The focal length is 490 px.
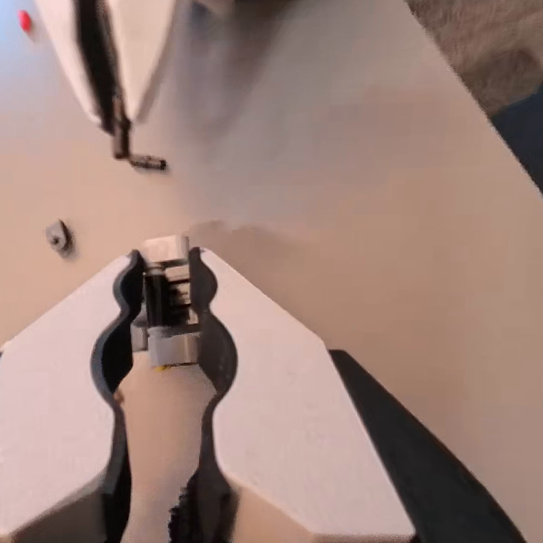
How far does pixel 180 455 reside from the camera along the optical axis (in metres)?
0.160

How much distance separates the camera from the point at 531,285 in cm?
17.3

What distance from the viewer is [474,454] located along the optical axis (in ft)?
0.508

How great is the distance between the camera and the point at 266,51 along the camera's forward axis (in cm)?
22.3

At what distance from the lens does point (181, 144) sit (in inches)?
8.26

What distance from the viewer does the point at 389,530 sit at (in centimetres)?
6.6

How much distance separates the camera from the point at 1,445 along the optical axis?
0.215 ft

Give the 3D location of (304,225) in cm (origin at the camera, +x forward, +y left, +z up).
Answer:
(18.9, -0.9, 1.6)

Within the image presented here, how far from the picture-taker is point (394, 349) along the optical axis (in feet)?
0.554

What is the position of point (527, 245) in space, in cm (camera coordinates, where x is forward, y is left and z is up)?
(17.8, -7.7, 0.7)

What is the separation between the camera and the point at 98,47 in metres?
0.123

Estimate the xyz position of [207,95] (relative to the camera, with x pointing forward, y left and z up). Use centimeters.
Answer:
(21.8, 3.1, 7.6)

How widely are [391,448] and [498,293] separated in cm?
10.9
